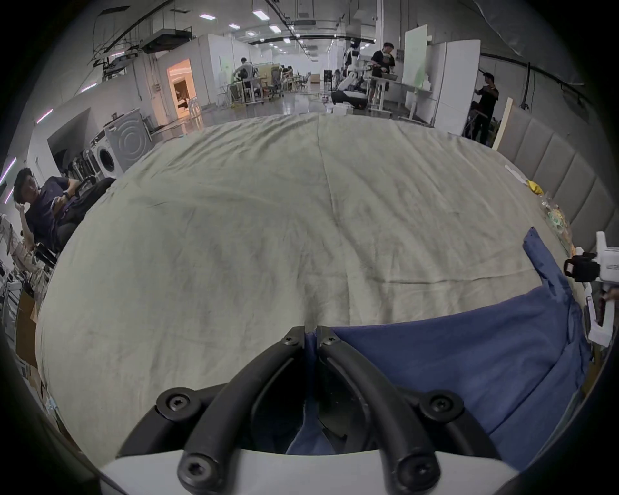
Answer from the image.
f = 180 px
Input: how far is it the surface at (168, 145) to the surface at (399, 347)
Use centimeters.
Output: 97.8
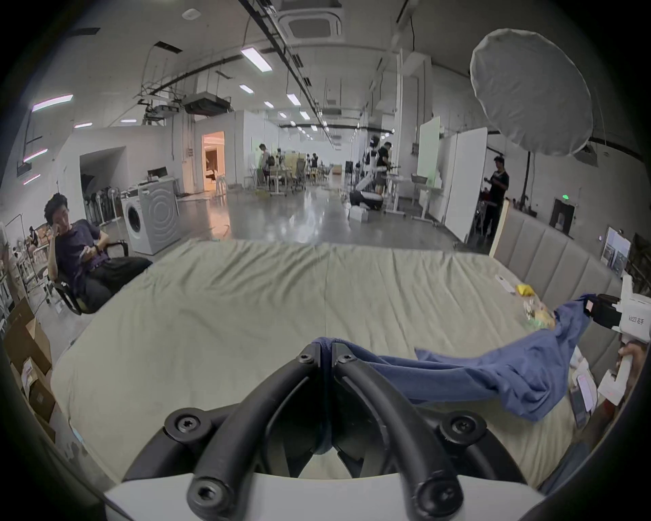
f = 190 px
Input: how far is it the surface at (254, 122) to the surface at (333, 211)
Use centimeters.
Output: 546.5
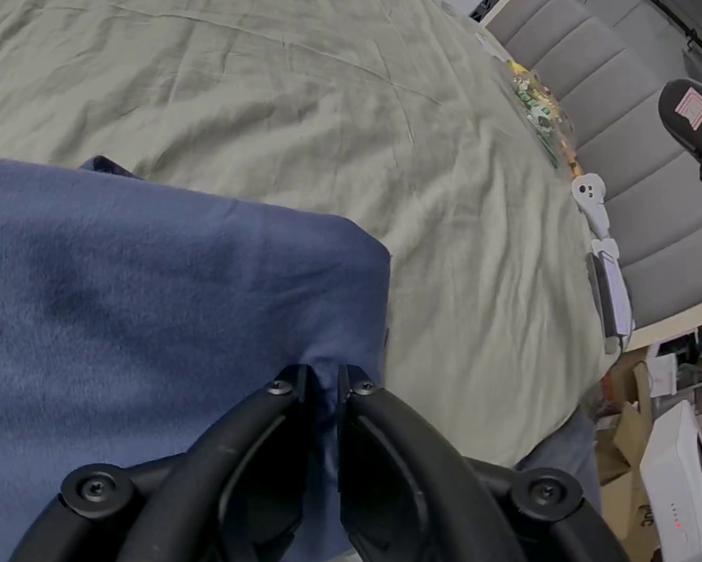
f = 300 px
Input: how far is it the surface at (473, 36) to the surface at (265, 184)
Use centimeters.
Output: 84.3
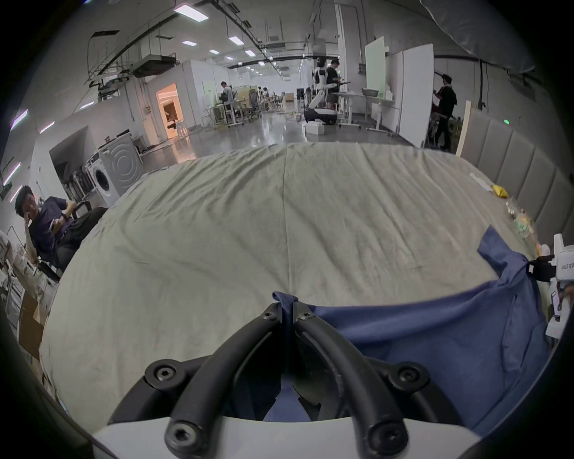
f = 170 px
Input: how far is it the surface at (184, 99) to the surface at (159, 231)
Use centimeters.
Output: 722.9
